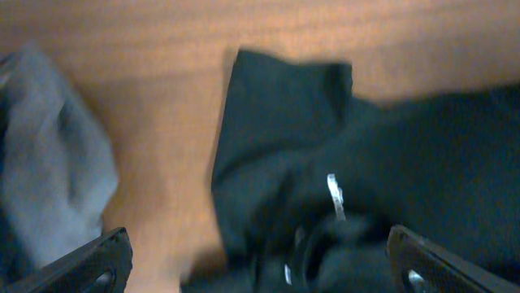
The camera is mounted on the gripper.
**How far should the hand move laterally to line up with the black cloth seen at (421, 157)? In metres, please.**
0.181 right

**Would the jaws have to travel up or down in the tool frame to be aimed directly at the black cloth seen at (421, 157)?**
down

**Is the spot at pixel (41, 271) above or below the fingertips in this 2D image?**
below

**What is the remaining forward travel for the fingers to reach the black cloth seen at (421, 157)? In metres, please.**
0.190

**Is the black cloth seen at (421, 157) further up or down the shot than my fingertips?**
up

